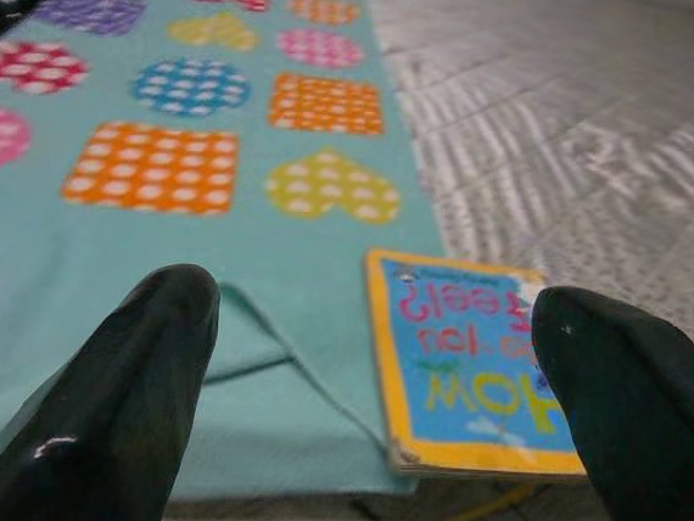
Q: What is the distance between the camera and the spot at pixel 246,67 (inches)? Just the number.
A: 24.7
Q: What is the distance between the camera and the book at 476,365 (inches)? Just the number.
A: 13.0
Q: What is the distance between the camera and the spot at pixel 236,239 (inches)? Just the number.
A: 15.5
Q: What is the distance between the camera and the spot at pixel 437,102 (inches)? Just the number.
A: 25.7
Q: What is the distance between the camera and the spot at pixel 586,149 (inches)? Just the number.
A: 24.8
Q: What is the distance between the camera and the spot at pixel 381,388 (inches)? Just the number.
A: 11.8
